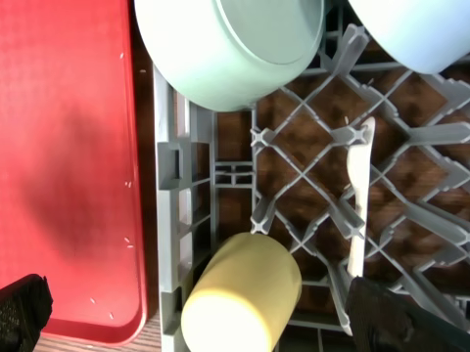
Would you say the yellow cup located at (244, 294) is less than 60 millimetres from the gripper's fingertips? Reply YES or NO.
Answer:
NO
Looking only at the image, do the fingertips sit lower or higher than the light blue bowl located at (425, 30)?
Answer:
In the image, the fingertips appear lower than the light blue bowl located at (425, 30).
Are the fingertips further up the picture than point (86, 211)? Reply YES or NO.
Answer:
NO.
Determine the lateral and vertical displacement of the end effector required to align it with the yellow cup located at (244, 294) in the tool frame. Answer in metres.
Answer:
In the end effector's frame, pointing the fingers straight at the yellow cup located at (244, 294) calls for a shift of 0.027 metres right and 0.069 metres down.
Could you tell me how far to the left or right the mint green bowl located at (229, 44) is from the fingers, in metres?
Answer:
Around 0.016 metres right.
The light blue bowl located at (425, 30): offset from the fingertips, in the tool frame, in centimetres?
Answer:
The gripper should go 10.5 centimetres right, 7.2 centimetres up and 8.8 centimetres forward.
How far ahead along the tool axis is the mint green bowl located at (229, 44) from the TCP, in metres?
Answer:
0.097 metres forward.
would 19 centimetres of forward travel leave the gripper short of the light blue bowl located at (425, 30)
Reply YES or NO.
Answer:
NO
